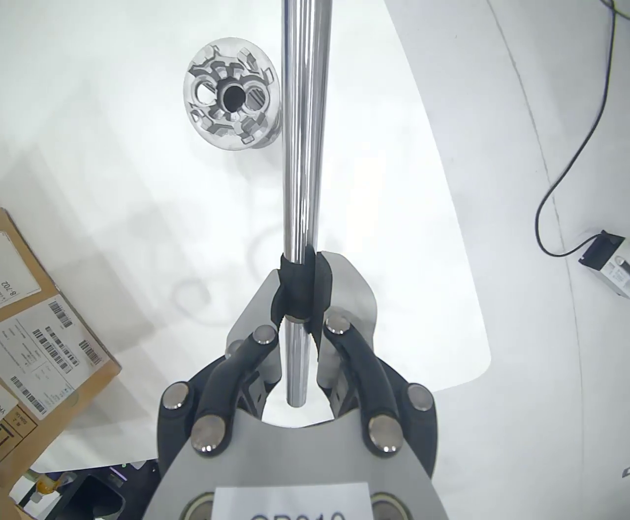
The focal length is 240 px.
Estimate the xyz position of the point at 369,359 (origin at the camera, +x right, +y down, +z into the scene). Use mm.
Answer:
(19, 32, 74)

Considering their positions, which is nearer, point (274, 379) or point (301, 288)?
point (274, 379)

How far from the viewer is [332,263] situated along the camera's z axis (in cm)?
10.9

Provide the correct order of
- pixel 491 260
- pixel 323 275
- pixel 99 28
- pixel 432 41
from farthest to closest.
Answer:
pixel 491 260, pixel 432 41, pixel 99 28, pixel 323 275

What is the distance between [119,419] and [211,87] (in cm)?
45.2

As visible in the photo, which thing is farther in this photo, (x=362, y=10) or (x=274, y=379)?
(x=362, y=10)

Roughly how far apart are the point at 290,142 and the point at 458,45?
862 millimetres

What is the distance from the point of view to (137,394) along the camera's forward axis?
1.031ft

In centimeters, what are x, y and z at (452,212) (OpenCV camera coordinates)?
(12.7, -3.9, 20.4)

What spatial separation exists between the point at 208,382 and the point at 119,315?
0.276 meters

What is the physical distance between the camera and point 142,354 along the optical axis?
288mm

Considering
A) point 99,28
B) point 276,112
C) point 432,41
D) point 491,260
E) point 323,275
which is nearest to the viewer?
point 323,275

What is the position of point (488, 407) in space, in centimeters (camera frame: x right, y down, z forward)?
(74.7, 61.9, 94.1)

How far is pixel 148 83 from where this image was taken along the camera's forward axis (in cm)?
18.3

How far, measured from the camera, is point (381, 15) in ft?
0.519

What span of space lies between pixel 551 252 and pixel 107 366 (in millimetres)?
1154

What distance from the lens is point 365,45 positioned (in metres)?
0.166

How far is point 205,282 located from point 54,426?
0.700ft

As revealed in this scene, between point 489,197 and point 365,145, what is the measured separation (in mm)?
732

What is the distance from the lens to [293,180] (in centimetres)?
9.6

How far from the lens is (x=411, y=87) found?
0.174 m

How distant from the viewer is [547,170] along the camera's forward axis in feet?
2.181

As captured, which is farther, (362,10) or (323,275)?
(362,10)
